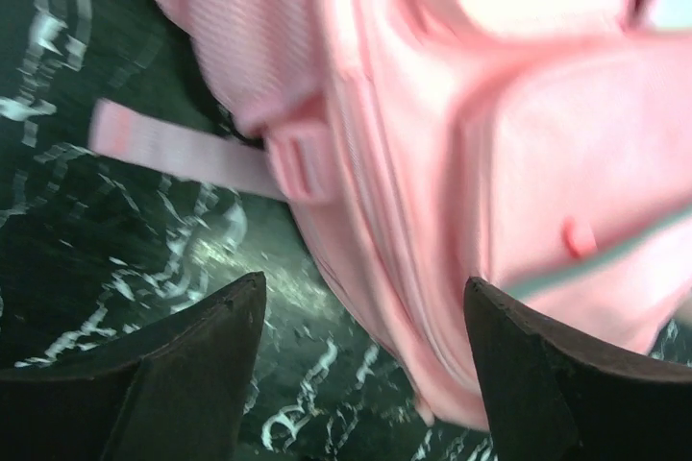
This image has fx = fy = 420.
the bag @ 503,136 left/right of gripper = right
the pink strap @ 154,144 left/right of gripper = left
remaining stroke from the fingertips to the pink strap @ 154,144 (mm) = 96
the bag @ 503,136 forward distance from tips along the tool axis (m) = 0.047
